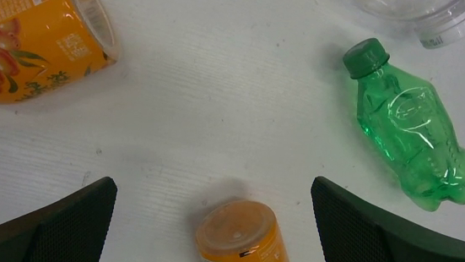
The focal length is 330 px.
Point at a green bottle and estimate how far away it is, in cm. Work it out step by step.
Location: (402, 116)
Endpoints: (362, 41), (447, 199)
Apparent size = √((447 − 362)² + (199 − 41)²) = 179 px
Real size ≈ 15.2 cm
Distance from the camera = focal length × real size / apparent size = 330 × 15.2 / 179 = 28.0 cm
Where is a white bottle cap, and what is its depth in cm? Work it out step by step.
Location: (438, 35)
Endpoints: (445, 22), (454, 41)
Apparent size = √((454 − 445)² + (41 − 22)²) = 21 px
Real size ≈ 1.6 cm
Distance from the camera = focal length × real size / apparent size = 330 × 1.6 / 21 = 25.1 cm
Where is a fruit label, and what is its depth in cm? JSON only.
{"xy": [25, 35], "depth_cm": 16.4}
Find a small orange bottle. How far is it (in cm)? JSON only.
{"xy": [240, 242], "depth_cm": 22.5}
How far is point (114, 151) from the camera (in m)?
0.247
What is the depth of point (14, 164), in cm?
23.1
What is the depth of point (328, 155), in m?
0.296
